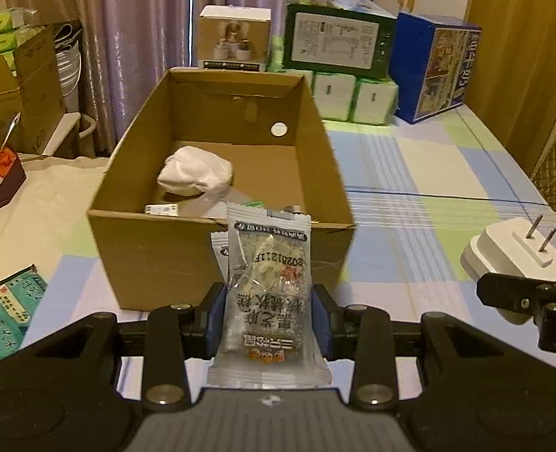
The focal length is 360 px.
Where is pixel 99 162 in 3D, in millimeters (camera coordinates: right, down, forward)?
(-535, -186, 967)

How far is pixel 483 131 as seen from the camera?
0.753m

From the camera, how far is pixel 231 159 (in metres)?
0.554

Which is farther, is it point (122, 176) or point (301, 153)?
point (301, 153)

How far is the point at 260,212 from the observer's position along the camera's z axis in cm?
16.6

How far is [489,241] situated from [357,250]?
10.27 inches

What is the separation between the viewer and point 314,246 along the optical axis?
0.928 ft

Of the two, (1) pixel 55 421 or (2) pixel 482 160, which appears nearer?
(1) pixel 55 421

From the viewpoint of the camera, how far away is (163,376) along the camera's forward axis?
0.067 meters

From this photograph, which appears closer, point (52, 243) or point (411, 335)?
point (411, 335)

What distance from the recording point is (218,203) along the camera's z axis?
1.525 feet

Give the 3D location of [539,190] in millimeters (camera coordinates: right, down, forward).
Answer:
(884, -105, 973)

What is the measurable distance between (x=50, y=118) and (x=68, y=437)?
4.779 ft

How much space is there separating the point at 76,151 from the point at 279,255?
156.1 centimetres

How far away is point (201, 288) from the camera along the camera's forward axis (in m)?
0.314

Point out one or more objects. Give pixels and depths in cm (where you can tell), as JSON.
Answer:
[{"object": "adapter", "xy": [515, 258], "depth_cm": 17.1}, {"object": "open cardboard box", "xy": [165, 255], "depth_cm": 28.3}, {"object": "blue carton", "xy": [434, 68], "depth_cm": 64.9}, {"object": "clear snack packet", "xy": [268, 284]}]

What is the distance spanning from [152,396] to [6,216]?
0.997 metres

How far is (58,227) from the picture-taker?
76.2cm
